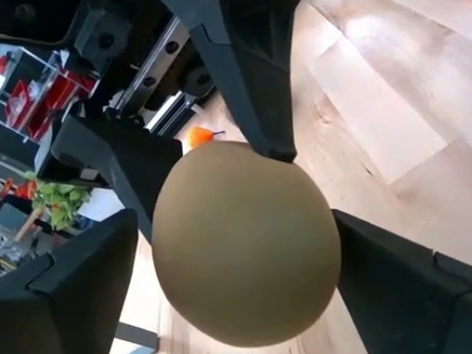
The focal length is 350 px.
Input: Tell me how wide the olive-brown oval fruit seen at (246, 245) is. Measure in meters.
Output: ~0.047 m
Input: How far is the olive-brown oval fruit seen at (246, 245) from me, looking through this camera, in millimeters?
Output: ~78 mm
